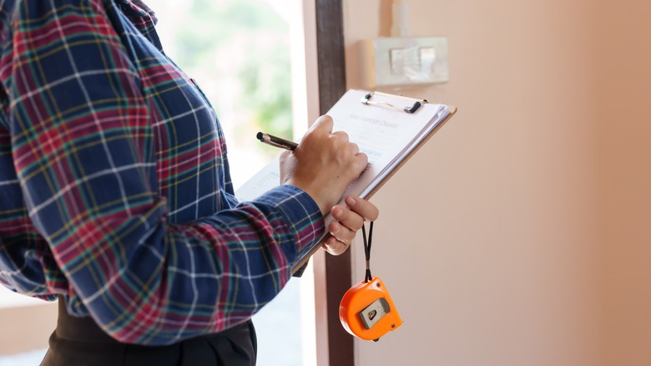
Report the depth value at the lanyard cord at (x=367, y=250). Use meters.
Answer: The camera is 1.311 m from the lanyard cord at (x=367, y=250).
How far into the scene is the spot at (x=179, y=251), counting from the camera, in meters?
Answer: About 0.953 m.
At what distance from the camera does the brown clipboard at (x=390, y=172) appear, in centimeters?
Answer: Roughly 114.6 cm.
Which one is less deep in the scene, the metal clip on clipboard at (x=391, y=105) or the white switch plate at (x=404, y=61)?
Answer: The metal clip on clipboard, by the look of it.
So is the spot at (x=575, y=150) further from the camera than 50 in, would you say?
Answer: Yep.
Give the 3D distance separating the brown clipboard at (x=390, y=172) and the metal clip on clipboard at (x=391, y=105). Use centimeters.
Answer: Close to 13.9 cm.
